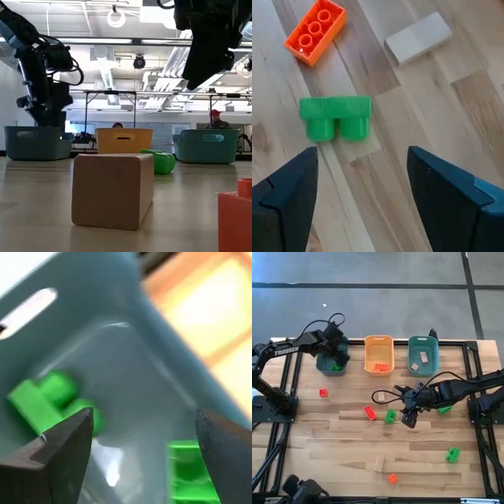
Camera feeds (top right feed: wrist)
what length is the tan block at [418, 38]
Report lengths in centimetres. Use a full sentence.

At its longest, the tan block at [418, 38] measures roughly 6.2 centimeters.

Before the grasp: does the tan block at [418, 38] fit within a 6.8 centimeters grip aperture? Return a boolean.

True

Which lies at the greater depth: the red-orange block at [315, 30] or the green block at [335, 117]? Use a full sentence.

Between the red-orange block at [315, 30] and the green block at [335, 117], the one lying at greater depth is the red-orange block.

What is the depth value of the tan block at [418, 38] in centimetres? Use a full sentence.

Along the camera's viewing axis, the tan block at [418, 38] is 24.5 centimeters out.

